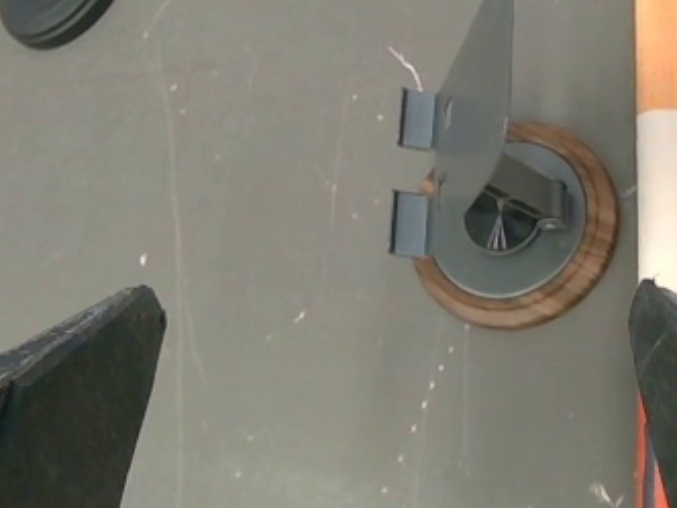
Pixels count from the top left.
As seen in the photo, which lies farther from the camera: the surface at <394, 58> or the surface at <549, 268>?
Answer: the surface at <394, 58>
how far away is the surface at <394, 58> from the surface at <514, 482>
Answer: ~0.215 m
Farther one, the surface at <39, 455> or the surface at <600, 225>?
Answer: the surface at <600, 225>
